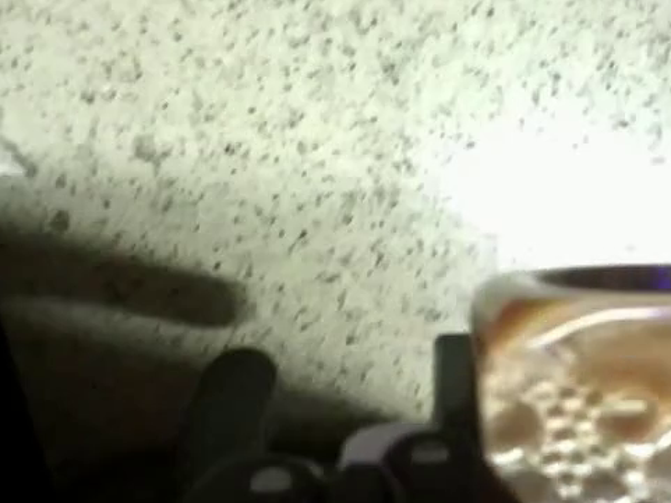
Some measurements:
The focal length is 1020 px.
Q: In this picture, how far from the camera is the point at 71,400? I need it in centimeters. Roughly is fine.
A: 52 centimeters
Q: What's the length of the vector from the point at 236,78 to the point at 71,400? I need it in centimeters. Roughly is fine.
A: 20 centimeters
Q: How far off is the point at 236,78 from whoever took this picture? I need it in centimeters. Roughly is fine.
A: 42 centimeters
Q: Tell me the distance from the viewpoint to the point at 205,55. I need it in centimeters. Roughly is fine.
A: 41 centimeters
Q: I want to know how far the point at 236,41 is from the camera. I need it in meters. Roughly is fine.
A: 0.41 meters
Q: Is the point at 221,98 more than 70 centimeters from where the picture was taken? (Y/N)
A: N
